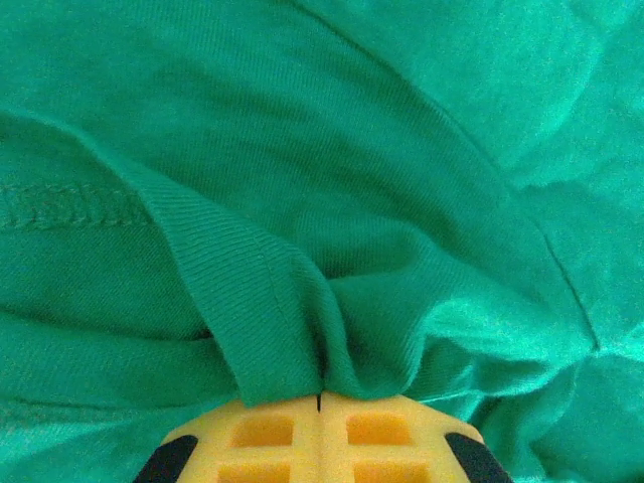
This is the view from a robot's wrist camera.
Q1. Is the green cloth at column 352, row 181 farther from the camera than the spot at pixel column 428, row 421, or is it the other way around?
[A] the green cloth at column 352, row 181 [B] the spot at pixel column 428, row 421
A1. A

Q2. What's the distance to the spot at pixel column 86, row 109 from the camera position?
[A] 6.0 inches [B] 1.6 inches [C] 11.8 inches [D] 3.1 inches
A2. D

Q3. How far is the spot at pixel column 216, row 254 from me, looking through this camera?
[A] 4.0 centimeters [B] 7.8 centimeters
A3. B

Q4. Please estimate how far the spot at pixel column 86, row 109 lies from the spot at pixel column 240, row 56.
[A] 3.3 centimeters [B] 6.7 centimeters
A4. A

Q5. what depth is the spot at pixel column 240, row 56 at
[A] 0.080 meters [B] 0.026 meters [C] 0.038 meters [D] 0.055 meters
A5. A

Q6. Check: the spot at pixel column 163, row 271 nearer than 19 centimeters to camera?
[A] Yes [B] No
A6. A

